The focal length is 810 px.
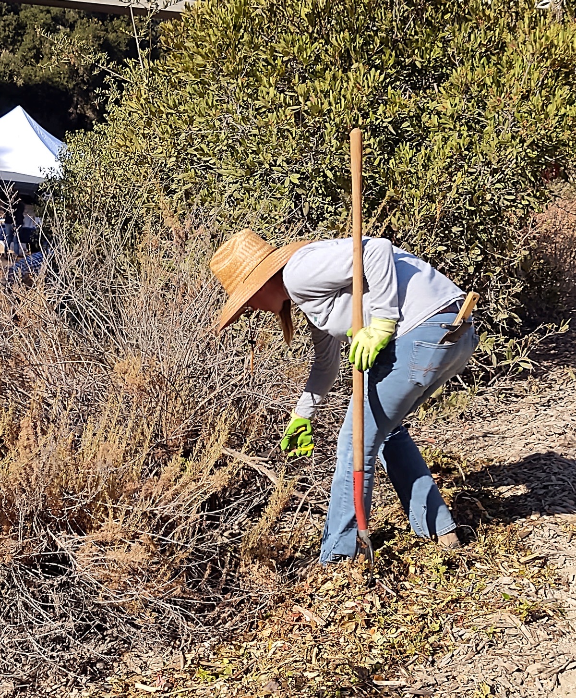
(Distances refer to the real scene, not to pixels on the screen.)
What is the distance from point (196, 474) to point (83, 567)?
554 mm

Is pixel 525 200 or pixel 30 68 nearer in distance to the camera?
pixel 525 200

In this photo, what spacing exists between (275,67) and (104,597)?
10.9 ft

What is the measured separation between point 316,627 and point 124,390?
1.27 m

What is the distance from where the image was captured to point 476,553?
134 inches

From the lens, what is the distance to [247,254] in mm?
3045

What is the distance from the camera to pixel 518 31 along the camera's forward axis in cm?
505

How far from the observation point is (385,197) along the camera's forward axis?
4879mm

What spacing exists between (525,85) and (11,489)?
3.59 m

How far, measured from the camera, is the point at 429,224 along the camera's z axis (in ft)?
16.2

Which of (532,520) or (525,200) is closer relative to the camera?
(532,520)

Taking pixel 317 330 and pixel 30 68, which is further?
pixel 30 68

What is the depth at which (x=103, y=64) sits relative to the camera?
21.6ft

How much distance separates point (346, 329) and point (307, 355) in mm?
1354

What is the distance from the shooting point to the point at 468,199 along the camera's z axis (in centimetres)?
490

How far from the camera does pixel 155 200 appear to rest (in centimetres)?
540

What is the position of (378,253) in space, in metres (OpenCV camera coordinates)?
(0.31, -0.32, 2.74)

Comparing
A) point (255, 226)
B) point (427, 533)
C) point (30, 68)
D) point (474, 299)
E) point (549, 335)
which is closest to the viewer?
point (474, 299)

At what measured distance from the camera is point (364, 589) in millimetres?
3242

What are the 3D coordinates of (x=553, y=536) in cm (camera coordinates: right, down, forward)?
(113, 80, 346)

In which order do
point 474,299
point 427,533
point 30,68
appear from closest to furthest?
1. point 474,299
2. point 427,533
3. point 30,68

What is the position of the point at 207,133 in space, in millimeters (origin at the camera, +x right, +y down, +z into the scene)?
(-509, -1361, 5137)

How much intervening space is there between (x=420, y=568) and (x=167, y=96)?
11.9 feet
